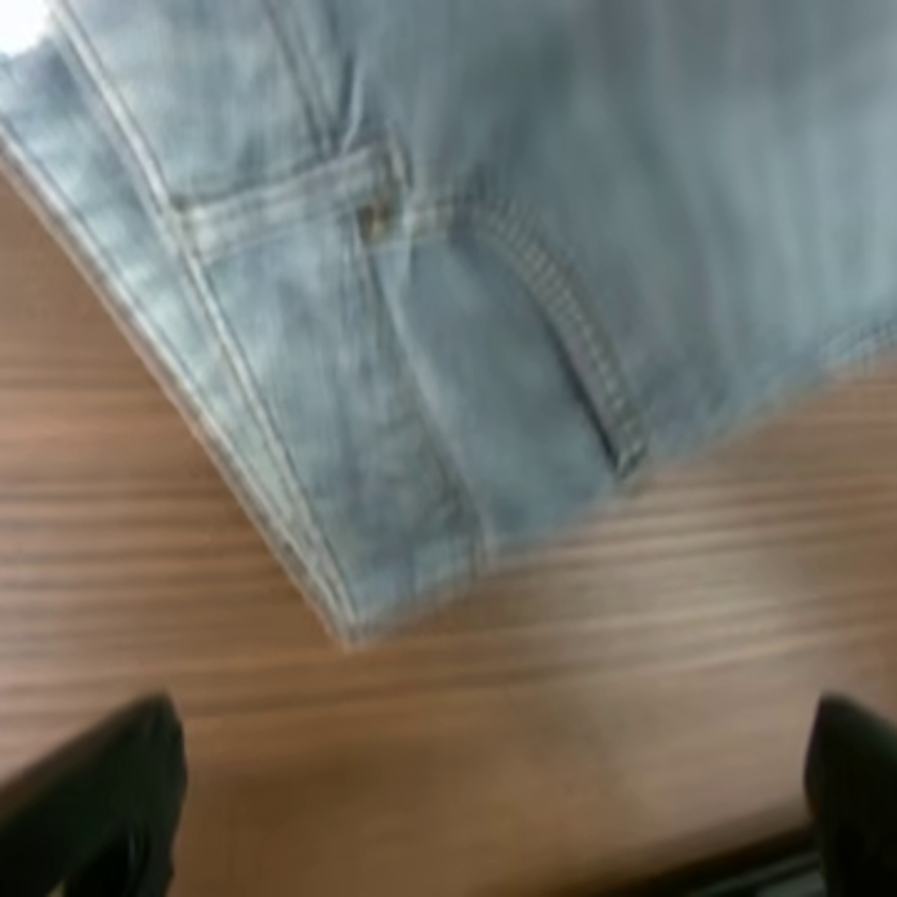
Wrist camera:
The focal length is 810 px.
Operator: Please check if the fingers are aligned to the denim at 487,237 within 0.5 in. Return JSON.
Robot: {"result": false}
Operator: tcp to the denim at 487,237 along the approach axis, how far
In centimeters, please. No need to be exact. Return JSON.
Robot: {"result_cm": 15}
